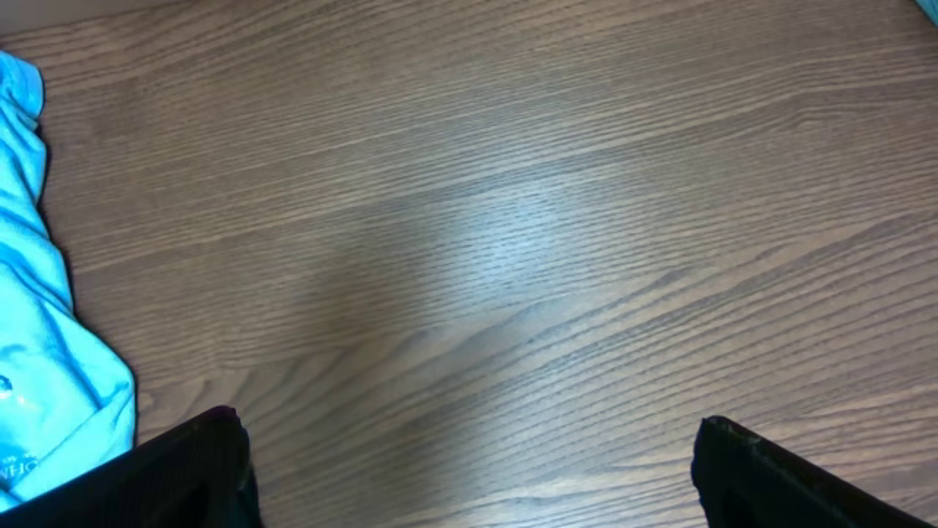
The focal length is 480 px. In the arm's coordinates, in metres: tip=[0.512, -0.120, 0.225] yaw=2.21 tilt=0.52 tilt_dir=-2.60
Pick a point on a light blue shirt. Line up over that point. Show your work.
Light blue shirt: at (66, 380)
Spot straight below the gripper: (450, 334)
Gap right in the image ≈ -0.237 m
Gap up in the image ≈ -0.029 m
Image right, in the arm's axes = (cos(yaw), sin(yaw)) = (cos(2.21), sin(2.21)) = (-0.597, 0.803)
Image up, in the arm's axes = (-sin(yaw), cos(yaw)) = (-0.803, -0.597)
Move = gap right * image right + gap up * image up = -0.237 * (-0.597, 0.803) + (-0.029) * (-0.803, -0.597) = (0.165, -0.173) m
New position = tip + move = (0.512, -0.120) + (0.165, -0.173) = (0.677, -0.293) m
Distance to move = sqrt(0.165^2 + (-0.173)^2) = 0.239 m
Lined up to begin with (within 0.02 m)? 0.239 >= 0.02, so no
